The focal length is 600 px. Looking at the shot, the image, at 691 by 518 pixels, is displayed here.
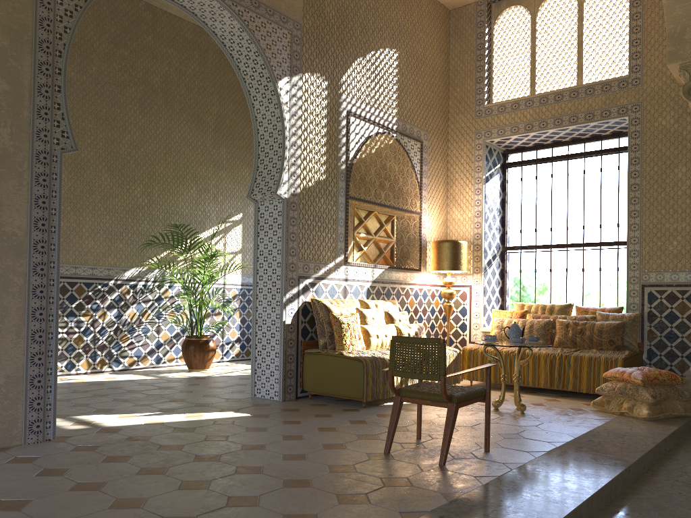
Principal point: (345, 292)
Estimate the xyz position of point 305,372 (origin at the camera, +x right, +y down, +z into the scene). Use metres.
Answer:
(-0.63, 1.25, 9.30)

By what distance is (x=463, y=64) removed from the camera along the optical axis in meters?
12.9

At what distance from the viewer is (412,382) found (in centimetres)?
949

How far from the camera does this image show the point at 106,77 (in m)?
12.3

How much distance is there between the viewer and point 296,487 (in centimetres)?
492

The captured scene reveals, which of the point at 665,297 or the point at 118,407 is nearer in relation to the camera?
the point at 118,407

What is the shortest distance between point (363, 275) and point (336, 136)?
2454 millimetres

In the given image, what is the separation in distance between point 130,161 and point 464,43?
760 centimetres

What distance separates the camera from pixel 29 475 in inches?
201

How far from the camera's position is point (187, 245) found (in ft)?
45.4

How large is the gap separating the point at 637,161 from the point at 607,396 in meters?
4.51

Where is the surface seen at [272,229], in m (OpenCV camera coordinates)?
(-1.13, -0.98, 9.30)

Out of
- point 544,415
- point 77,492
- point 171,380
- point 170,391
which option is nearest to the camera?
point 77,492

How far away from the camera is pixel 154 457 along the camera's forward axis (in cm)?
578

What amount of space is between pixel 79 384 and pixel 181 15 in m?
8.51

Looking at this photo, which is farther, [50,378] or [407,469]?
[50,378]

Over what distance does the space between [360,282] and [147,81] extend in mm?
6808

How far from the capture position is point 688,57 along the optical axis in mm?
9202

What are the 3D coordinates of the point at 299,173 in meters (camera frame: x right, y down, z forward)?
(-0.73, -1.87, 9.39)

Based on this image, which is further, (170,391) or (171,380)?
(171,380)

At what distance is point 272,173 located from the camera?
9.24 metres

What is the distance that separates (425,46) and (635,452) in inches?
360

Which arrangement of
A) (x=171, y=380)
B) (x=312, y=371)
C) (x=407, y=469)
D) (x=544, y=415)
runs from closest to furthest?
(x=407, y=469) < (x=544, y=415) < (x=312, y=371) < (x=171, y=380)
